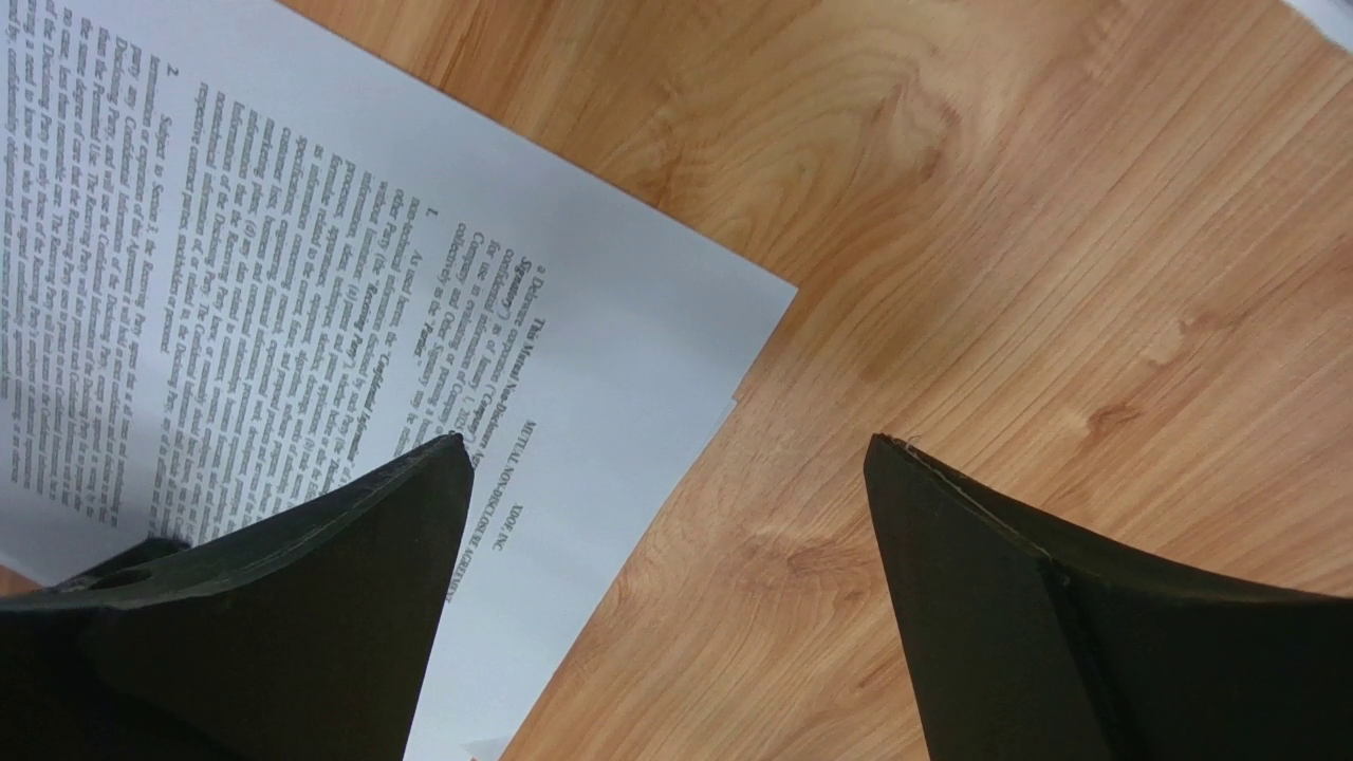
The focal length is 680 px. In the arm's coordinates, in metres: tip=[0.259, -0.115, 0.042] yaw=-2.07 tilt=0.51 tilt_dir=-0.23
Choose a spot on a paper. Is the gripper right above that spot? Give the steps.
Paper: at (321, 278)
Going straight down, the gripper lands at: (683, 400)
Gap right in the picture ≈ -0.096 m
Gap up in the picture ≈ 0.031 m
Picture right, in the arm's axes = (cos(yaw), sin(yaw)) = (cos(-2.07), sin(-2.07)) = (-0.479, -0.878)
Picture up, in the arm's axes = (-sin(yaw), cos(yaw)) = (0.878, -0.479)
Move = gap right × picture right + gap up × picture up = -0.096 × (-0.479, -0.878) + 0.031 × (0.878, -0.479) = (0.073, 0.069) m
Goal = tip + move = (0.259, -0.115) + (0.073, 0.069) = (0.332, -0.046) m
Length of the move = √(0.073² + 0.069²) = 0.100 m
Lined up (within 0.02 m)? 0.100 ≥ 0.02, so no
